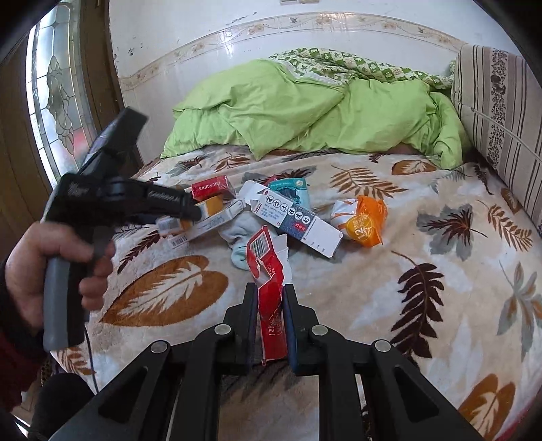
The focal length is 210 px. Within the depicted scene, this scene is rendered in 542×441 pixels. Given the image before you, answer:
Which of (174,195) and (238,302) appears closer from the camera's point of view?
(174,195)

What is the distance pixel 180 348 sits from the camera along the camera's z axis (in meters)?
0.070

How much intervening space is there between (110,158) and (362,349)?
7.93 inches

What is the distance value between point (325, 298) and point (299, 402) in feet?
0.334

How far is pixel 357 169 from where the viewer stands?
424mm

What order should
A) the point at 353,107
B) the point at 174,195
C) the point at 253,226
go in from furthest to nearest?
the point at 353,107 → the point at 253,226 → the point at 174,195

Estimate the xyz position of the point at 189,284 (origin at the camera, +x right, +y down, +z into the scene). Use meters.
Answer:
(-0.092, 0.060, 0.229)

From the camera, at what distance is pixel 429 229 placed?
0.777 feet

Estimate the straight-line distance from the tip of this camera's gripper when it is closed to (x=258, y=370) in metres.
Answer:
0.074

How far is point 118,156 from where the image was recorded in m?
0.129

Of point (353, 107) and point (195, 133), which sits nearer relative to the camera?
point (353, 107)

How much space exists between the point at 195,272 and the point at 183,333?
86 mm

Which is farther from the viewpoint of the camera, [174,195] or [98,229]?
[174,195]

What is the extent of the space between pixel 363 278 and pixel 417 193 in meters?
0.215

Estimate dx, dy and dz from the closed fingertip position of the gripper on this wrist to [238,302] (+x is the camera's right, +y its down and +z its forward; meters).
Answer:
(-0.030, 0.033, 0.074)

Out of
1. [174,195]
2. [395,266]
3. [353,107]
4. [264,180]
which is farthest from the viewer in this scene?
[353,107]

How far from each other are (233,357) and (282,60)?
80.6cm

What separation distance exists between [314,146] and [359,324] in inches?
20.50

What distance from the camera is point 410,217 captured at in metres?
0.251

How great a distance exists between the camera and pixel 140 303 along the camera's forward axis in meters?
0.209

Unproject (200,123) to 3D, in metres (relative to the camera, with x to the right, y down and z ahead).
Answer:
(-0.225, -0.374, 0.608)

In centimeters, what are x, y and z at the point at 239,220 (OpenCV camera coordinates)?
(-3.5, -1.7, 25.6)

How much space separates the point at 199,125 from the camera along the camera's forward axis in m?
0.610

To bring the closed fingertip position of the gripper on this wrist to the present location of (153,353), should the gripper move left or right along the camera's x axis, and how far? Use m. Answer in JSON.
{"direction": "left", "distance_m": 0.045}

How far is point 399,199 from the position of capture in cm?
30.3

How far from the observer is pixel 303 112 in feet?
1.639

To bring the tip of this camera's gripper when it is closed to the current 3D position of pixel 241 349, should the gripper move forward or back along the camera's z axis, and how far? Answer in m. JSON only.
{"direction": "back", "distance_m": 0.055}
